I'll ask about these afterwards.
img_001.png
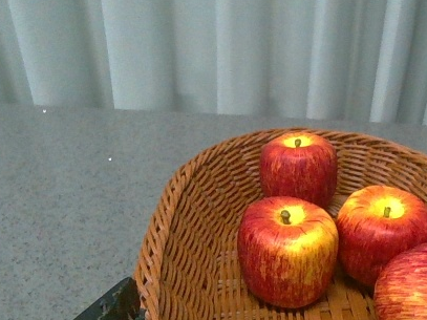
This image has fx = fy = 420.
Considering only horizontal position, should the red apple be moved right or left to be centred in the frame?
left

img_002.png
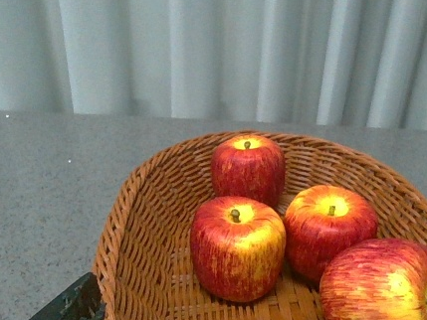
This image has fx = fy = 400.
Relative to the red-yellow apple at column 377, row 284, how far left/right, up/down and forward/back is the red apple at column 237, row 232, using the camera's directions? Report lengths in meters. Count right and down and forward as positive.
-0.074, -0.024, 0.047

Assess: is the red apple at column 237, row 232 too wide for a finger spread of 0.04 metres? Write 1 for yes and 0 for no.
1

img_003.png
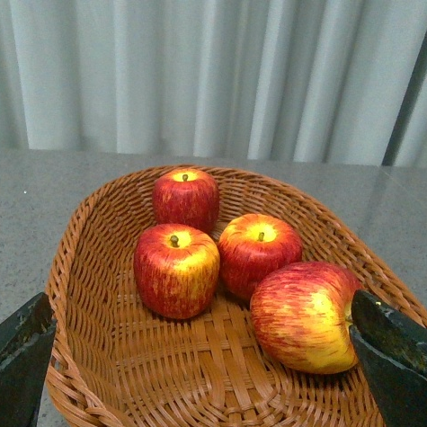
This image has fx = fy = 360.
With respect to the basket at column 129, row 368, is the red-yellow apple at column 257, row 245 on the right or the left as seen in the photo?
right

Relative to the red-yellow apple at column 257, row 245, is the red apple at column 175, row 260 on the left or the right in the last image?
left

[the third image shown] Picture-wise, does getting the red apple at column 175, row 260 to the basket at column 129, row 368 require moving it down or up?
down

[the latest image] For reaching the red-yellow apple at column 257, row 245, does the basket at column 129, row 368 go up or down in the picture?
up

